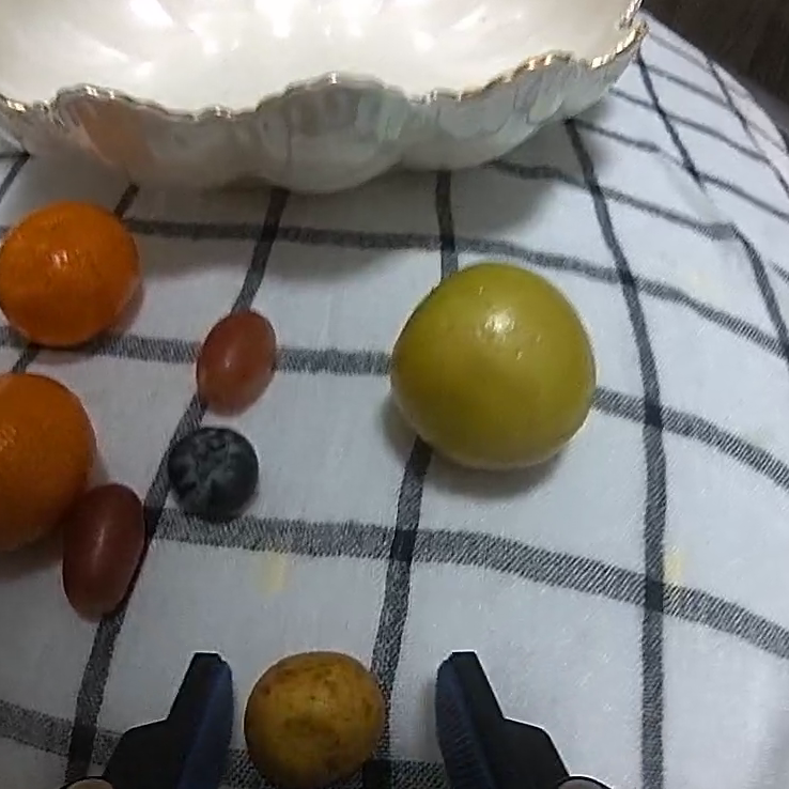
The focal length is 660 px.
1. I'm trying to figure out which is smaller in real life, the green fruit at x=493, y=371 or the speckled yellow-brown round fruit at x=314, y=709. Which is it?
The speckled yellow-brown round fruit.
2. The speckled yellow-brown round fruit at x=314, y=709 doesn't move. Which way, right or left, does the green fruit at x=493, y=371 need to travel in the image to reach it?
Left.
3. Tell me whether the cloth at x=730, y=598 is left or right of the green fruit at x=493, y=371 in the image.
Right.
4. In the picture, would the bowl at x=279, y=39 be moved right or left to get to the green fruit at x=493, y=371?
Right.
